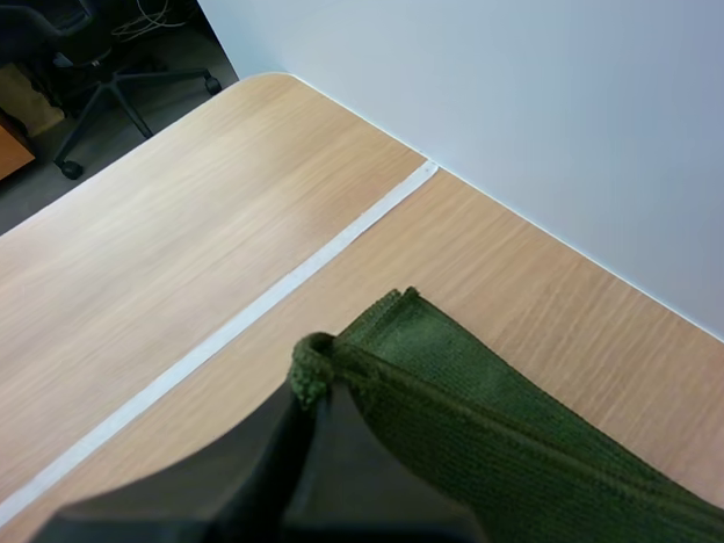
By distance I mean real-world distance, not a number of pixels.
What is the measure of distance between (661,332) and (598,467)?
0.07 m

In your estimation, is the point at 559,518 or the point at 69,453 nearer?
the point at 559,518

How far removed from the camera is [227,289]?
0.911 feet

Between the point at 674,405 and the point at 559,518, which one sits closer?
the point at 559,518

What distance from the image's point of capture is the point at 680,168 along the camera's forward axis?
0.16 meters

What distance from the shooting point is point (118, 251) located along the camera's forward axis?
32.1 cm

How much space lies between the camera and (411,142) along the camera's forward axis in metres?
0.30

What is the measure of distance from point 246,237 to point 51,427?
15.5 cm

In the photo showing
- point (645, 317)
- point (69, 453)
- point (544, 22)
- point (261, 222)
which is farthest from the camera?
point (261, 222)

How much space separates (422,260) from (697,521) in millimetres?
163

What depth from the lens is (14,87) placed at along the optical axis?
6.053ft

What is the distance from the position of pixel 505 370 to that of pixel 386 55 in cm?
18.5

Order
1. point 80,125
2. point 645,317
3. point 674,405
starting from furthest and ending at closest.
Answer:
point 80,125 → point 645,317 → point 674,405

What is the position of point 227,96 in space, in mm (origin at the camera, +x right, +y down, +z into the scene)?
(-118, -154, 397)

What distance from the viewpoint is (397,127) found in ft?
1.00

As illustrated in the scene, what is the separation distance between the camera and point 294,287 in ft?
0.88

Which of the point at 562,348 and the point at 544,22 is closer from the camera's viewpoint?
the point at 544,22

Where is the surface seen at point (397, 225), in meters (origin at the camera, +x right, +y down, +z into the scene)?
(0.022, -0.028, 0.275)

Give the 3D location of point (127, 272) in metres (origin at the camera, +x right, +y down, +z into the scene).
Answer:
(-0.160, 0.000, 0.307)

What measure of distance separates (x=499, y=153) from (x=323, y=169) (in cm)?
12.9

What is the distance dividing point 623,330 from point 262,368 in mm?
182

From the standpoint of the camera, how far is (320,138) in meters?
0.34

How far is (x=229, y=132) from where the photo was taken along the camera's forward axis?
36.7 centimetres
